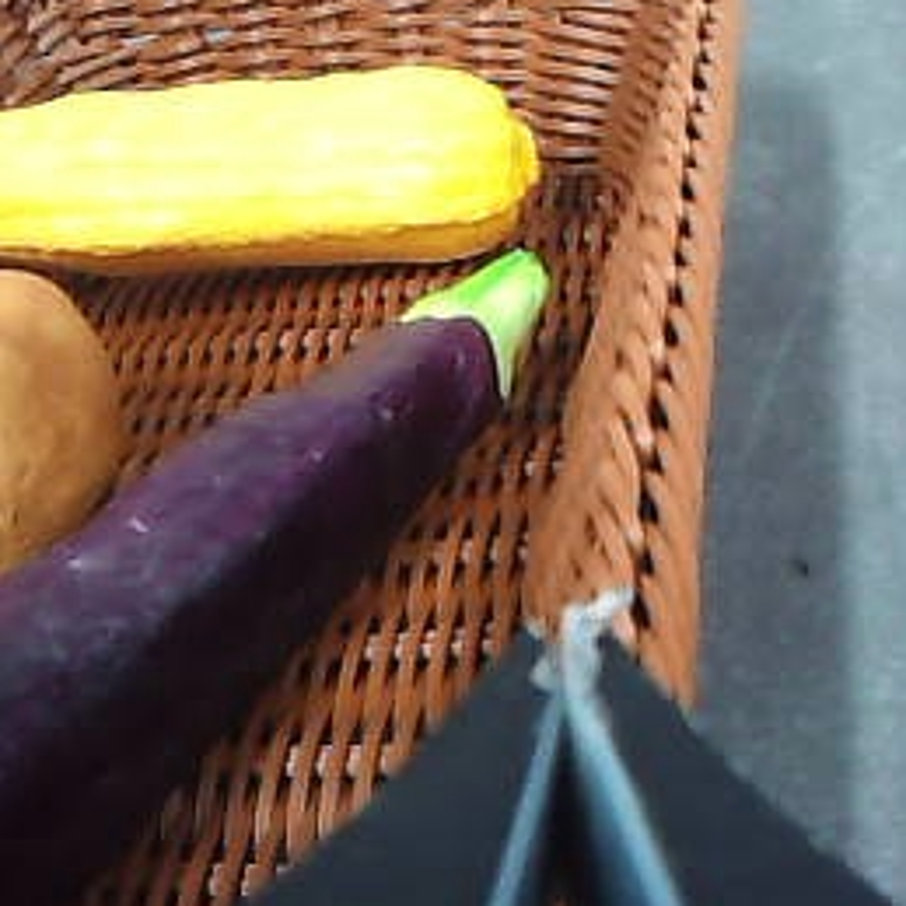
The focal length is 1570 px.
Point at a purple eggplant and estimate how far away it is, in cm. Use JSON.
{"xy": [15, 739], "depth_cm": 21.1}
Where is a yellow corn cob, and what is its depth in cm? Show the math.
Position in the image: (404, 162)
Endpoints: (211, 85), (218, 263)
Apparent size = √((218 − 211)² + (263 − 85)²) = 178 px
Physical size ≈ 3.9 cm
Depth = focal length × physical size / apparent size = 1570 × 3.9 / 178 = 34.4 cm
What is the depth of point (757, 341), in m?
0.343
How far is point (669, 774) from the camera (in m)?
0.101
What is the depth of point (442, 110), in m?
0.334
